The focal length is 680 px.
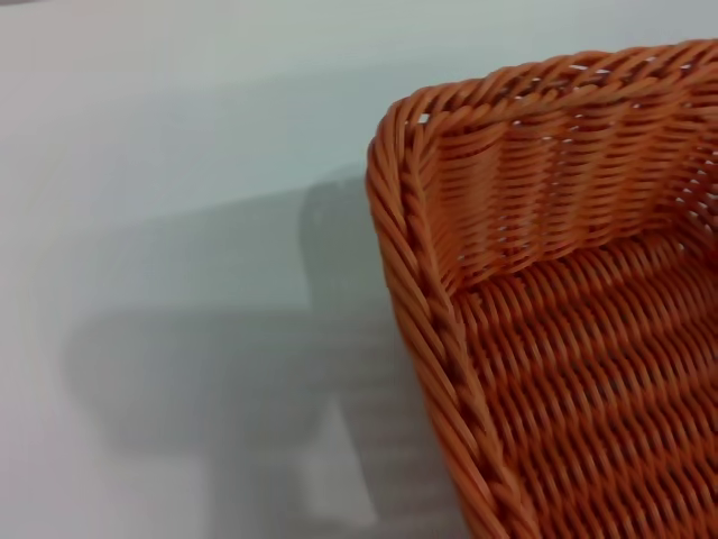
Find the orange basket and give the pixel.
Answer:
[537,313]

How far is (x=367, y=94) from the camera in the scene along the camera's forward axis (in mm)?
280

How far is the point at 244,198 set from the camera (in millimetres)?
250

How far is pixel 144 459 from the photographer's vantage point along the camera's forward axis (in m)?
0.203

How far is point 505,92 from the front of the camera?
182 millimetres

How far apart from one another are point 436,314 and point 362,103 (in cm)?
15.0

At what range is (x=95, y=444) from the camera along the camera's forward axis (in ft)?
0.668

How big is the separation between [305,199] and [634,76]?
0.116m

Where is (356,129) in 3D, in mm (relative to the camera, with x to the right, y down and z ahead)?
(2, -57, 271)

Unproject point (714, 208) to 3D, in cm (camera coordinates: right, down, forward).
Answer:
(12.8, -2.3, 24.3)

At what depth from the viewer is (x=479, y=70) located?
0.966 ft

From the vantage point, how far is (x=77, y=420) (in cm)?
20.6

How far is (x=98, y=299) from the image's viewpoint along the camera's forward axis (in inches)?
8.83

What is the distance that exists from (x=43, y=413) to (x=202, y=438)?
0.155ft

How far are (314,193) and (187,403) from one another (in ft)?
0.295
